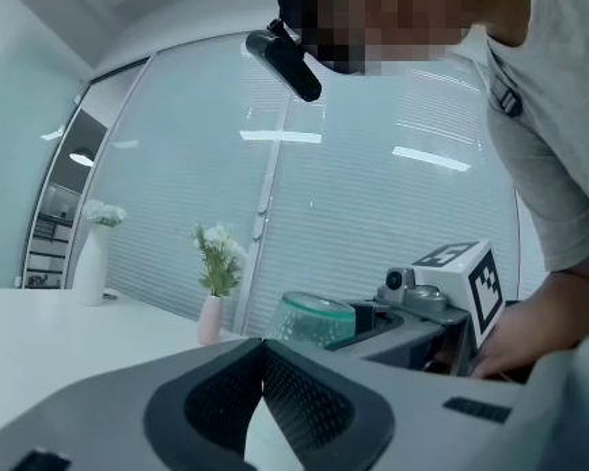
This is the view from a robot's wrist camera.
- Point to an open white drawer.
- I'd need a view that shows the open white drawer, and this one doesn't.
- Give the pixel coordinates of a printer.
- I can't tell, because I don't see any printer.
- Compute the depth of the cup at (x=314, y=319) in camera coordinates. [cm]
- About 12.2 cm
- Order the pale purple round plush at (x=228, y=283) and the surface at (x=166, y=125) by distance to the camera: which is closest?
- I can't find the pale purple round plush in this picture.
